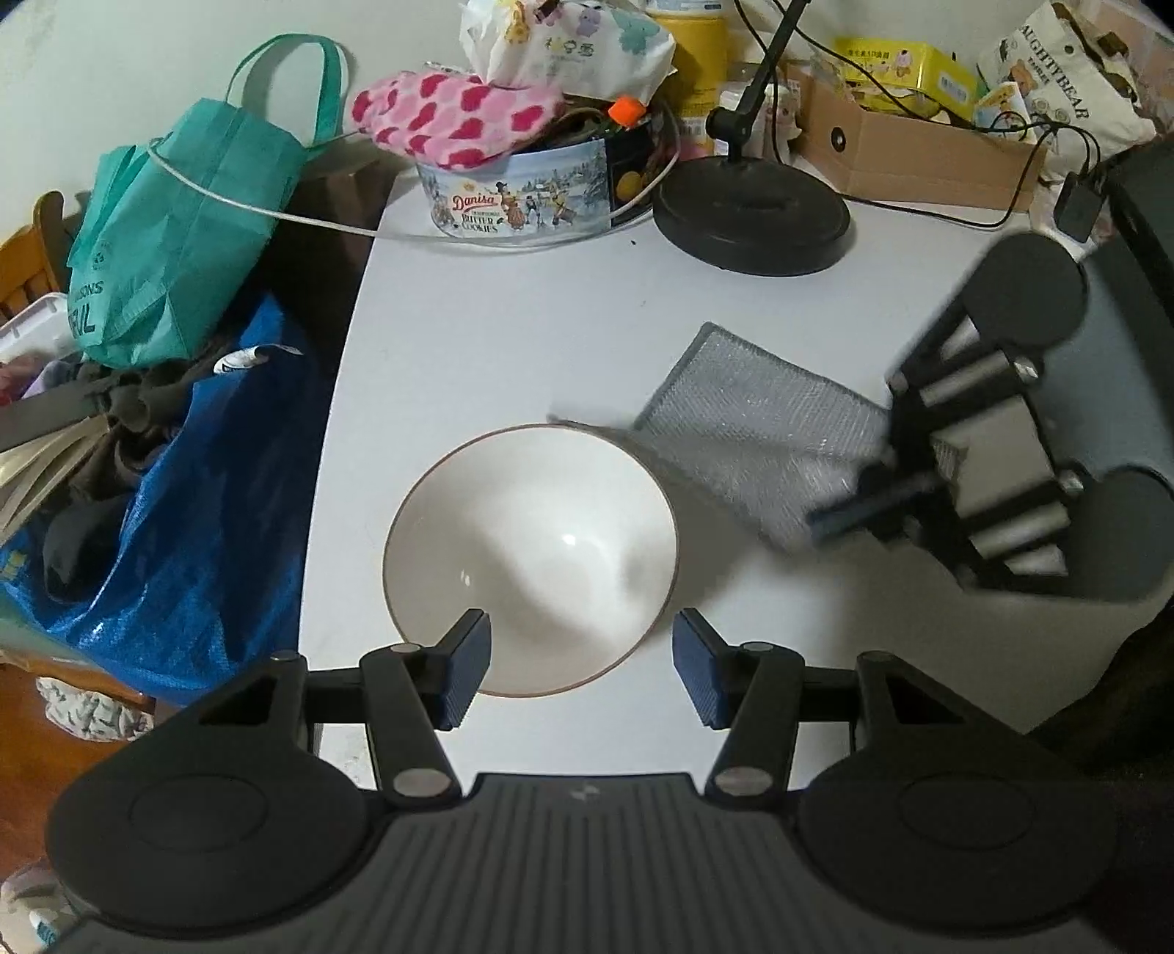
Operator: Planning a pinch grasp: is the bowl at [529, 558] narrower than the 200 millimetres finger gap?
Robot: Yes
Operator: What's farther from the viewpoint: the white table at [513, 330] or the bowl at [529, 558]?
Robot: The white table, it's more distant.
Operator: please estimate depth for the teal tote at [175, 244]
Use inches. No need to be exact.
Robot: Approximately 13 inches.
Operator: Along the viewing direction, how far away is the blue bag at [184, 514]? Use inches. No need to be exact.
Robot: Its depth is about 13 inches.
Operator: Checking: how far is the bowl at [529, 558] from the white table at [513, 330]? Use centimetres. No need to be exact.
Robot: I get 18 centimetres.
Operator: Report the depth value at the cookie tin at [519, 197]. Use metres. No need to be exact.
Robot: Maybe 0.38 metres.
